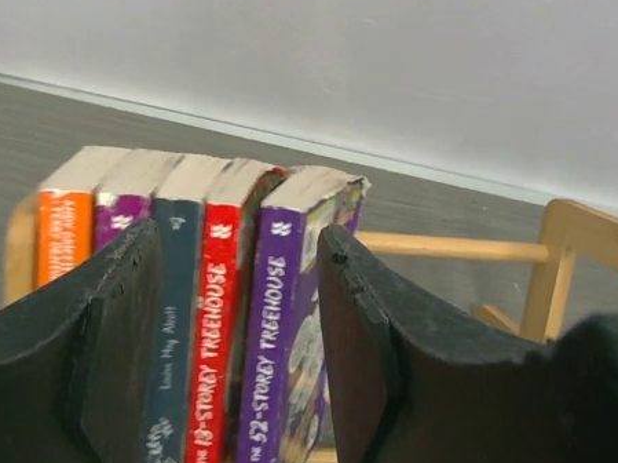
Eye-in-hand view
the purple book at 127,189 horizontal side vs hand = left
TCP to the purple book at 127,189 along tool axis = 82 mm
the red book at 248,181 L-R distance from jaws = right: 4 mm
